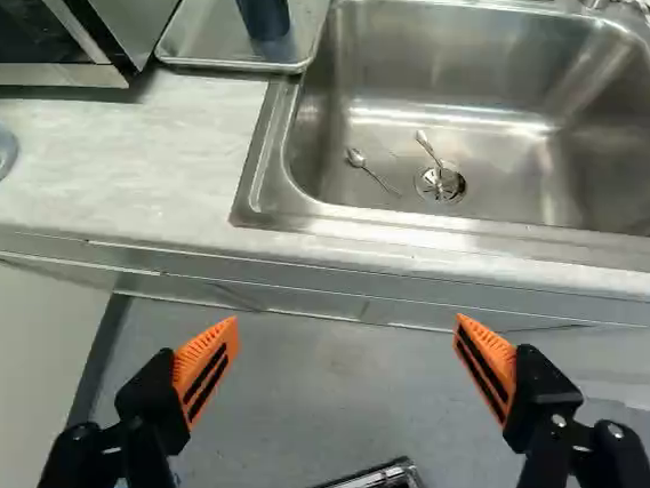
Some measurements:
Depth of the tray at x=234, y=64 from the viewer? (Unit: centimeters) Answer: It's roughly 42.4 cm from the lens.
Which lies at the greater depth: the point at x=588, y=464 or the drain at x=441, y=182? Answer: The drain at x=441, y=182 is further away.
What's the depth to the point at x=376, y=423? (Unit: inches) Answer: Around 35.3 in.
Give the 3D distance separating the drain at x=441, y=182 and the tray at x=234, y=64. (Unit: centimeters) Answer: The distance is about 42.6 cm.
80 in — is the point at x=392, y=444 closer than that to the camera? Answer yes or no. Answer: yes
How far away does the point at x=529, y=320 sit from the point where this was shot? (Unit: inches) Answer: Its depth is about 19.0 in.
